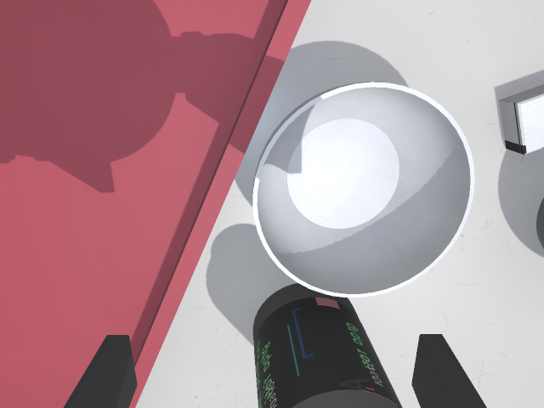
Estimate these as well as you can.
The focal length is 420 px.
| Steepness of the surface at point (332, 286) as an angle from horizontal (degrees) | 87 |
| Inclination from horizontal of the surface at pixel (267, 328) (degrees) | 90 |
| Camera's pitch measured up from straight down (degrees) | 20 |
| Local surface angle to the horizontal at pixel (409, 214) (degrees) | 52 |
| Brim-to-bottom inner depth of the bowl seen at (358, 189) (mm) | 34 |
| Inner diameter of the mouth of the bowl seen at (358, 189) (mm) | 84 |
